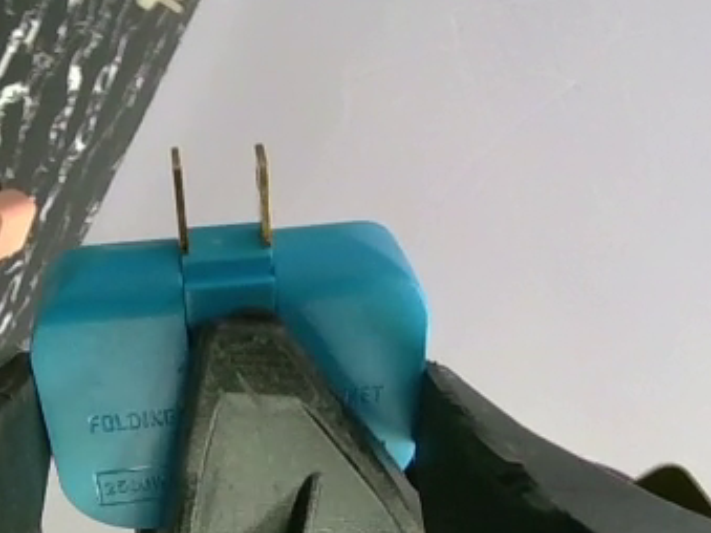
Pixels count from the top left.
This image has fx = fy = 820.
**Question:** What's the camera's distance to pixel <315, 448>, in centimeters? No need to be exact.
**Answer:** 13cm

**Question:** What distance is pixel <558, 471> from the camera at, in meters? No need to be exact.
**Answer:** 0.10m

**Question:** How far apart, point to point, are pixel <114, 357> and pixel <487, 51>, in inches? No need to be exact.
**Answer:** 27in

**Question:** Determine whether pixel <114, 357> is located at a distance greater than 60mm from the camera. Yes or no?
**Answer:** Yes

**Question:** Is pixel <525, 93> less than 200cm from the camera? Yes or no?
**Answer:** Yes

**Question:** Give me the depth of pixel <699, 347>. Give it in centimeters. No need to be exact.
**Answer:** 78cm

